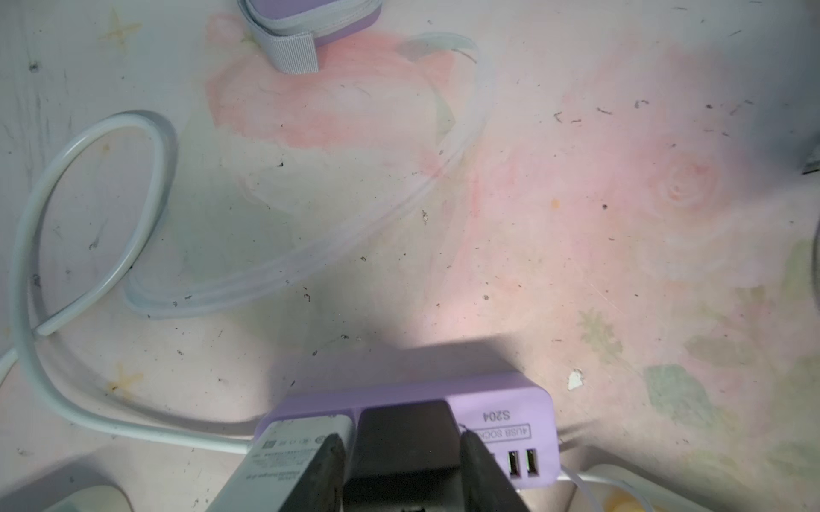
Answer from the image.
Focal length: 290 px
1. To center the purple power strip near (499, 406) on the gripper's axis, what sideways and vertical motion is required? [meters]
Right: 0.051 meters / down: 0.035 meters
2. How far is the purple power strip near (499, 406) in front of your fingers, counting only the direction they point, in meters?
0.041 meters
